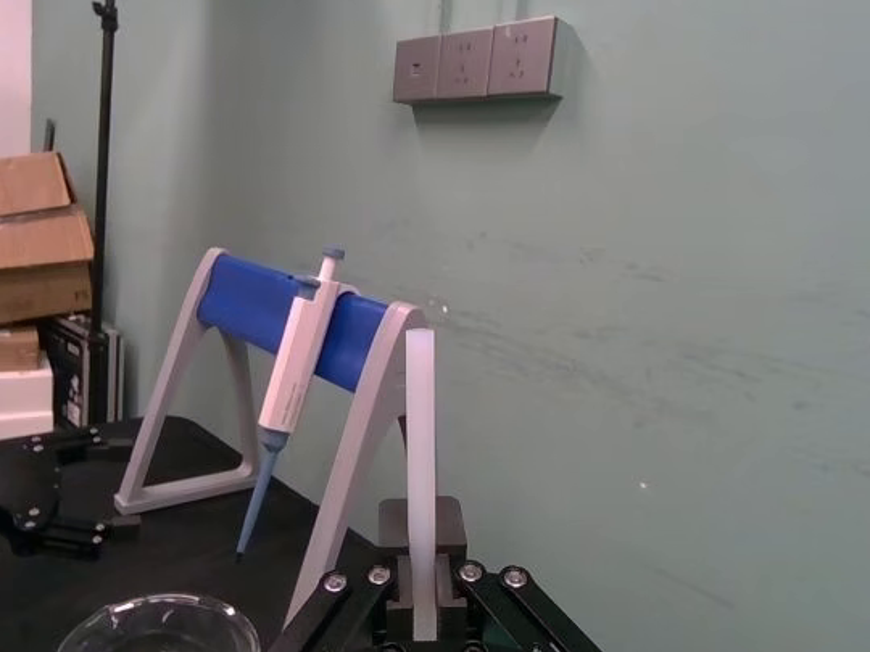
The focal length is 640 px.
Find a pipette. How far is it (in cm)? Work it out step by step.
Pixel: (314, 301)
Edge pixels: (264, 396), (301, 408)
Apparent span = √((301 - 264)² + (408 - 396)²) = 39 px
True span ≈ 3.0 cm
Distance = focal length · true span / apparent span = 640 · 3.0 / 39 = 49.2 cm
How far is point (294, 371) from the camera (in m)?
0.482
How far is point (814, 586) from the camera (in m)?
0.588
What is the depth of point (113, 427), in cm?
84.7
